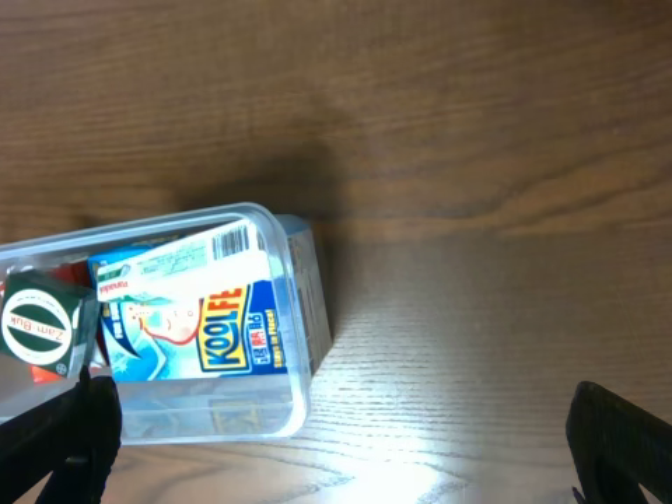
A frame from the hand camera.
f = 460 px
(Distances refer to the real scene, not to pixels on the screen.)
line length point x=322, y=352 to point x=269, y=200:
4.6 inches
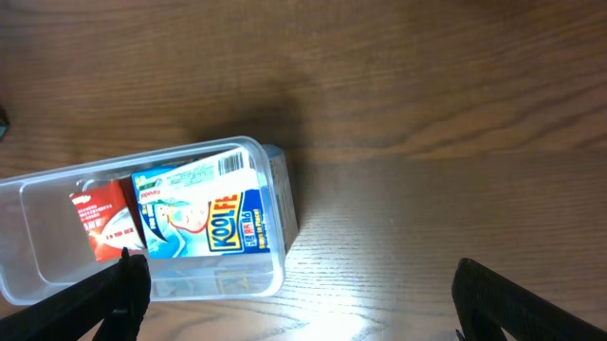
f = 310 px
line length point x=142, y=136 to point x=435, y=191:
13.3 inches
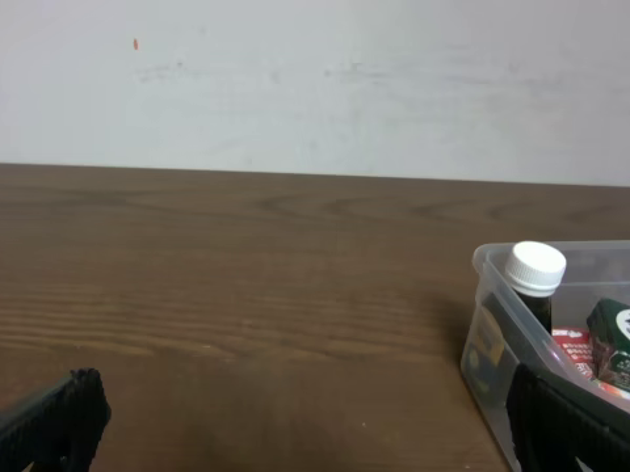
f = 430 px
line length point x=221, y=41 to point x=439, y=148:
12.8 inches
